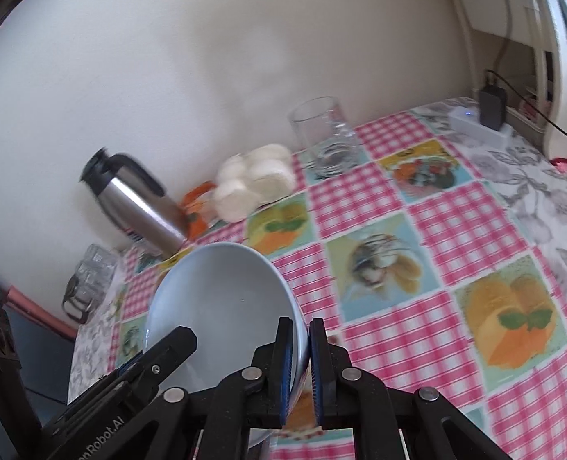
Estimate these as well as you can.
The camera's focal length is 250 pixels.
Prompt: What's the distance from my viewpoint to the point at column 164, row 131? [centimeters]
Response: Measured from the camera, the point at column 164, row 131 is 48.8 cm away.

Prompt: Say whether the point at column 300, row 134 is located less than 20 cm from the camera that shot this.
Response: no

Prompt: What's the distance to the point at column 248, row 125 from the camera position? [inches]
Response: From where the picture was taken, the point at column 248, row 125 is about 20.0 in away.

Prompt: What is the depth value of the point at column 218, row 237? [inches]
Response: The estimated depth of the point at column 218, row 237 from the camera is 17.9 in.

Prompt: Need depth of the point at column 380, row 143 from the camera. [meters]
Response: In camera coordinates, the point at column 380, row 143 has a depth of 0.409 m.

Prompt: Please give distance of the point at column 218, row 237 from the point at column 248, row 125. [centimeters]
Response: The direct distance between the point at column 218, row 237 and the point at column 248, row 125 works out to 25.0 cm.

